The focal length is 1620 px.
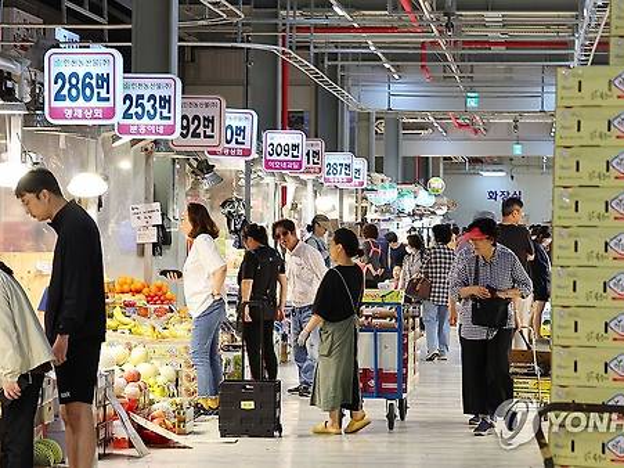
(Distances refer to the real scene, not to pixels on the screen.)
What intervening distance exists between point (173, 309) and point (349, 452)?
436cm

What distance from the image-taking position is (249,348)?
45.4ft

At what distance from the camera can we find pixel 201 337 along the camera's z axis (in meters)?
13.1

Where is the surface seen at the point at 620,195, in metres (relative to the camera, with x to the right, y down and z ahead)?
(1.20, -0.15, 6.33)

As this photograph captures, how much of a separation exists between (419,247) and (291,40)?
3.83 meters

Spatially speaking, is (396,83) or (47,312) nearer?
(47,312)

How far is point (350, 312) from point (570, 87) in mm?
5874

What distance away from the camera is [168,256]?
1871 centimetres

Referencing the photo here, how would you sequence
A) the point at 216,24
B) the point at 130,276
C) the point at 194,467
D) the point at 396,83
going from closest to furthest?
the point at 194,467, the point at 130,276, the point at 216,24, the point at 396,83

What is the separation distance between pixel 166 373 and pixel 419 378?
4977 millimetres

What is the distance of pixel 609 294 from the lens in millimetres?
6353

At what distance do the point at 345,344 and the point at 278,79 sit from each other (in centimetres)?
1166

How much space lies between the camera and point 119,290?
15.7 metres

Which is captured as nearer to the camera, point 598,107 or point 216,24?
point 598,107

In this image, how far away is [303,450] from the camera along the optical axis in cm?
1170

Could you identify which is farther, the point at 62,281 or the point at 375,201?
the point at 375,201

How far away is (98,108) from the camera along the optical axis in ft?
43.2

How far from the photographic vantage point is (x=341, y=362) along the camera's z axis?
12.2 metres

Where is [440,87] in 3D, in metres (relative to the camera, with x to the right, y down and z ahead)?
(2.39, -2.71, 30.19)

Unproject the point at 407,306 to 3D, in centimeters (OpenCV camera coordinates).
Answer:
(85, 65, 1442)

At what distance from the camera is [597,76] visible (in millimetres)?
6357

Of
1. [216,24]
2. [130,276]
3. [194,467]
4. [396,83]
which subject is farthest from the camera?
[396,83]

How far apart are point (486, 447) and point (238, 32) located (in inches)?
415
